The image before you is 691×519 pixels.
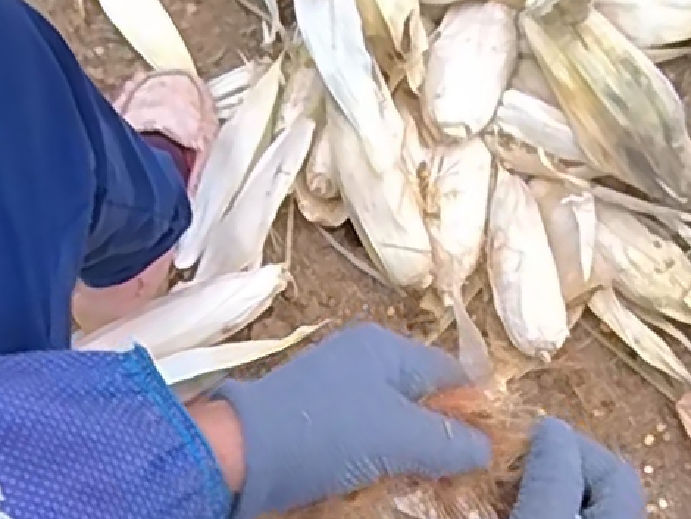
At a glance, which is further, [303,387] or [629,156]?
[629,156]

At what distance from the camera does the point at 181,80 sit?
0.748m

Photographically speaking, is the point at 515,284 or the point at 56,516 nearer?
the point at 56,516

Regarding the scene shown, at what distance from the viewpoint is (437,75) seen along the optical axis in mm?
749

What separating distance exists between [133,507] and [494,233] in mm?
522

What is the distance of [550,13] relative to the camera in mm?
725

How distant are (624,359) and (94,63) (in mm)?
554

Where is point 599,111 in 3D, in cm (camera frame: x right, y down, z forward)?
(21.0, -12.3, 68.3)

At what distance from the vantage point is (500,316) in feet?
2.417

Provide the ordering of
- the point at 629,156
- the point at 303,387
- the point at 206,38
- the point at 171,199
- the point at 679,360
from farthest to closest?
the point at 206,38 → the point at 679,360 → the point at 629,156 → the point at 171,199 → the point at 303,387

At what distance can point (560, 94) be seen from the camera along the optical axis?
2.328 ft

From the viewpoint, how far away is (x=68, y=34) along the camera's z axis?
0.805 meters

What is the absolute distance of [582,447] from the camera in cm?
36.1

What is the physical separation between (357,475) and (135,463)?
8.3 cm

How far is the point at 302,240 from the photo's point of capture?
0.757m

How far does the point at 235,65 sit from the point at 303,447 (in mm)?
567

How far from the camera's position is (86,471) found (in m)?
0.279

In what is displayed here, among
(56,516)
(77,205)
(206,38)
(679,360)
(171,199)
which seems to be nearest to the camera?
(56,516)

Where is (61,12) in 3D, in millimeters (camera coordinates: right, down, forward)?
(-259, -227, 812)

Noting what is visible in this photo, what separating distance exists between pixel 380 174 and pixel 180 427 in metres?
0.419

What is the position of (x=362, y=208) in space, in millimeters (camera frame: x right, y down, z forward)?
(15, -43, 718)

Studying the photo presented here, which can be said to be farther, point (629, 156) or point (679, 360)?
point (679, 360)

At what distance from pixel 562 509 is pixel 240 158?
0.494 metres
